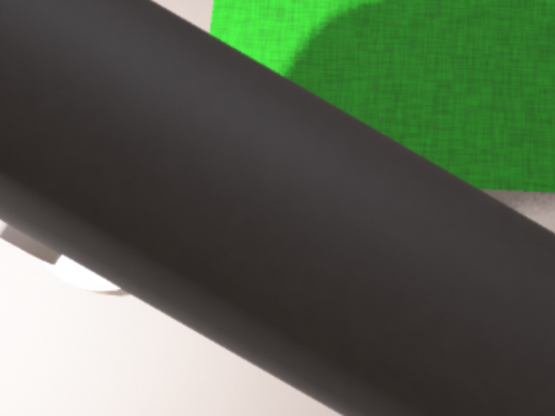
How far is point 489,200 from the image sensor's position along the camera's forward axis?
0.262 metres

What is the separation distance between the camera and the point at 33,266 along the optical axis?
2.678 feet

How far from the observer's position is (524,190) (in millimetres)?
773

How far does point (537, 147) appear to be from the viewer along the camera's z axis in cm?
78.0
